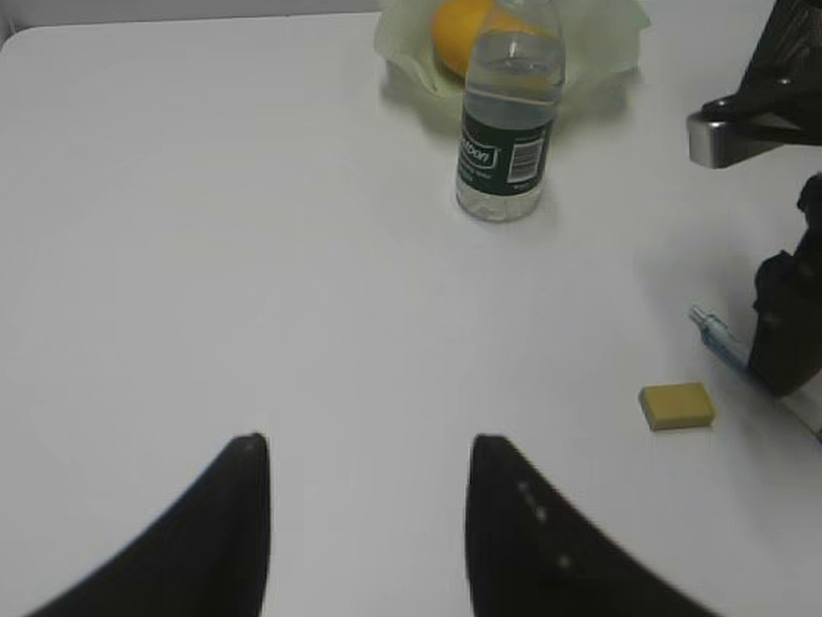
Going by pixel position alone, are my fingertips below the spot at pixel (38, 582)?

No.

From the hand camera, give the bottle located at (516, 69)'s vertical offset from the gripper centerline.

Up by 46 mm.

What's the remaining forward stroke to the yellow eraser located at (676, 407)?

239 mm.

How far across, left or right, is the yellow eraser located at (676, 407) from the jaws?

Right by 168 mm.

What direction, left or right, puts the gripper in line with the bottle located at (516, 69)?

Right.

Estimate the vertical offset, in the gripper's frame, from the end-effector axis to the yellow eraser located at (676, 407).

Down by 117 mm.

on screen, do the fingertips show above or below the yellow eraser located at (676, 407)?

Below.

